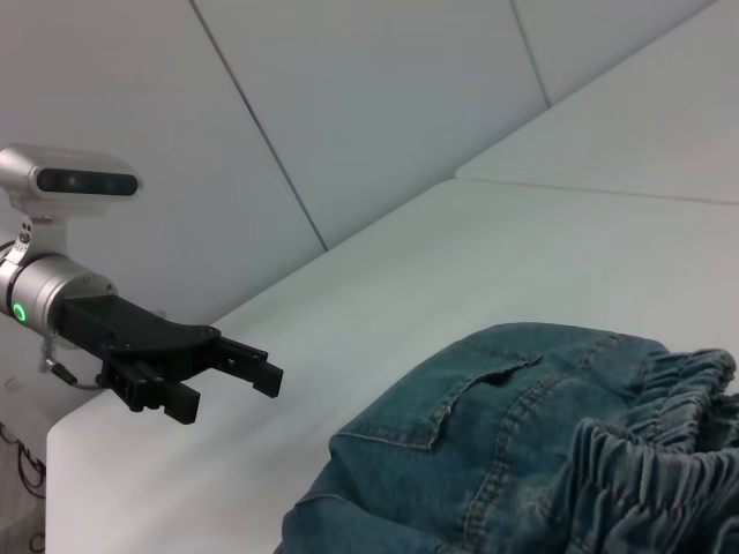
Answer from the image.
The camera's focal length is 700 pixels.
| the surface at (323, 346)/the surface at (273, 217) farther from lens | the surface at (273, 217) |
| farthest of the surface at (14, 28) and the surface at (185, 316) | the surface at (185, 316) |
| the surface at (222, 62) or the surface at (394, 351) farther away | the surface at (222, 62) |
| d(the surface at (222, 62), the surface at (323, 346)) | 365 mm |
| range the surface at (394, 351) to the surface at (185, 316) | 371 mm |
